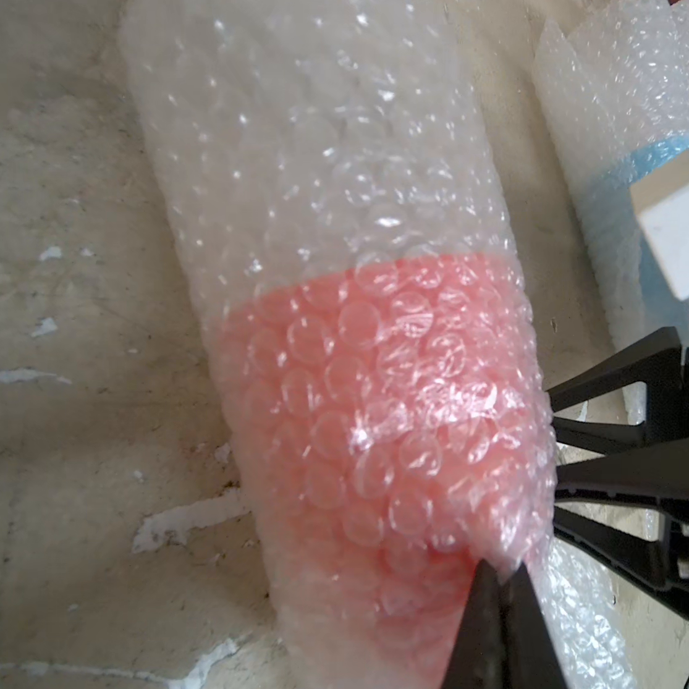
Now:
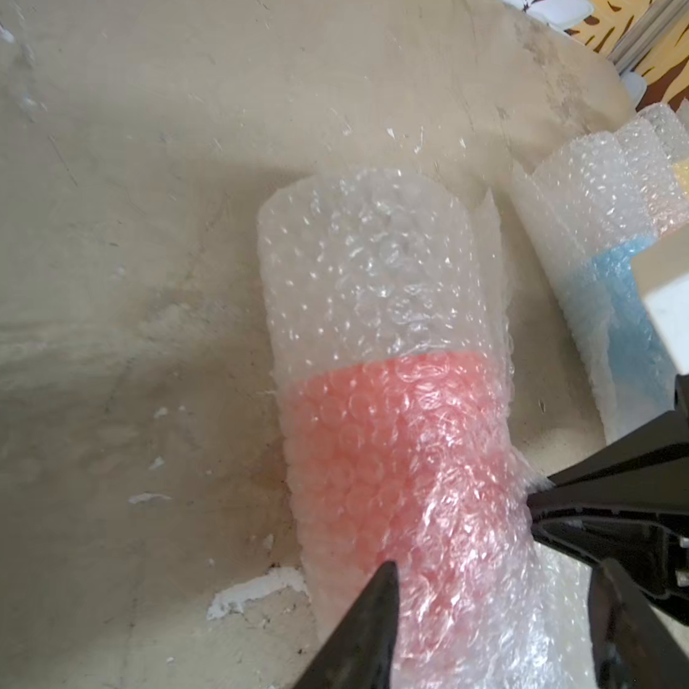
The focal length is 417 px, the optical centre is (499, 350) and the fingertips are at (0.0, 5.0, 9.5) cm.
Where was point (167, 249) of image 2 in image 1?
[57, 9]
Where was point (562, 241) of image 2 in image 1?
[596, 128]
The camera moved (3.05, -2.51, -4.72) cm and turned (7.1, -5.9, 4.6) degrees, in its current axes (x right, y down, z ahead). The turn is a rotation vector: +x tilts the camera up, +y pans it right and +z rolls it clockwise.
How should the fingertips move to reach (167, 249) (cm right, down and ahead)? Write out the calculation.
Same point in image 1: (57, 9)
Lens distortion: small
With the camera's turn undone = (57, 9) rotated by (-7.1, 5.9, -4.6) degrees = (149, 141)
Parallax in y = 141 - 249 = -108 px
Pixels from centre = 141 - 350 = -209 px
Depth = (focal length · move down - pixels from centre · move ahead) / parallax = (417 · (-2.51) - (-209) · (-4.72)) / (-108) = (-1046.67 - 986.48) / (-108) = -2033.15 / (-108) = 18.8 cm
Right of the camera ≈ -15.0 cm
Down from the camera ≈ -4.3 cm
From the fingertips = (right, down, depth) - fingertips = (-15.0, -4.3, 18.8) - (0.0, 5.0, 9.5) = (-15.0, -9.3, 9.3) cm
Between the fingers? no
